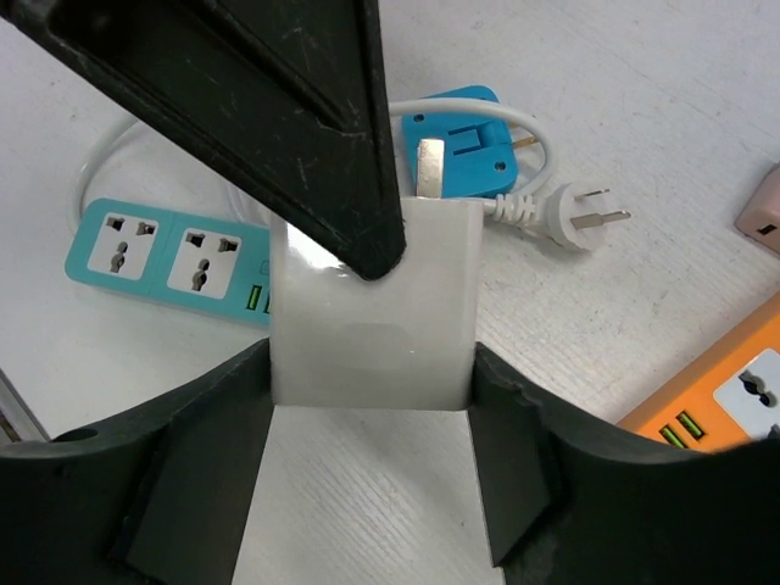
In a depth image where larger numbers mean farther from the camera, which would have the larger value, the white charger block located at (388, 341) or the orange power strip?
the orange power strip
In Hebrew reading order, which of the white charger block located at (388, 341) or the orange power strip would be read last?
the white charger block
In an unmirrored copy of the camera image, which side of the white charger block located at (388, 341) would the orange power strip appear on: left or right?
right
